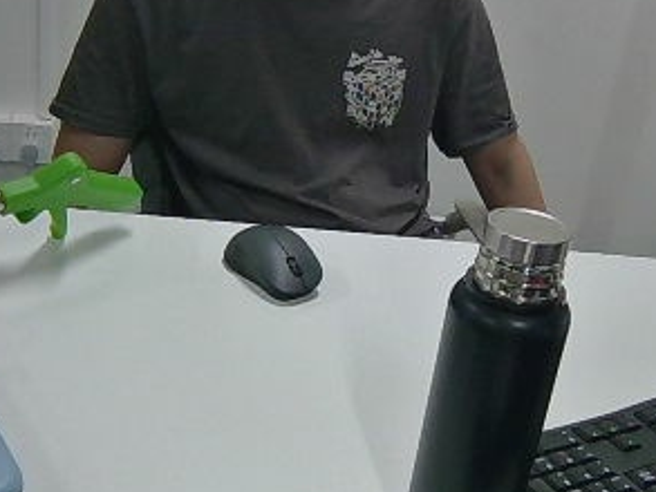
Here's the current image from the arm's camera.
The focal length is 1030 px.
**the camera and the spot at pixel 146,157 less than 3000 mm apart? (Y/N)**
Y

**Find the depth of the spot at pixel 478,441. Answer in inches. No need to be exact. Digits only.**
23

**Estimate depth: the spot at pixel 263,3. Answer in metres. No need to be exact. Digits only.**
1.22

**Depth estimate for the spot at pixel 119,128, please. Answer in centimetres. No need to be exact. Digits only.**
127

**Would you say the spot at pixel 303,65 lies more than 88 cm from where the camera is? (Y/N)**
Y

